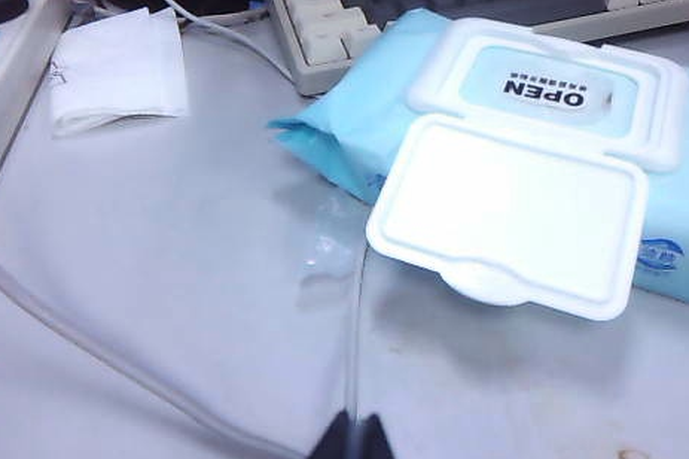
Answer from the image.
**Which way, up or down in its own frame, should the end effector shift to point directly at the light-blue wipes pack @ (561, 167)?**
down

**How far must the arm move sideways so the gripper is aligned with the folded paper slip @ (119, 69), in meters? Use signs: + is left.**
0.150

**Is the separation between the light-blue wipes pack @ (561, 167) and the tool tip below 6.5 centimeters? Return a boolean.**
False

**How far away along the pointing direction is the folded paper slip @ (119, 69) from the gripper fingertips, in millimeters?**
261

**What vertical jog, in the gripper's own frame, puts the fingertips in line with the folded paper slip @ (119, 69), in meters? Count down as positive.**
0.052

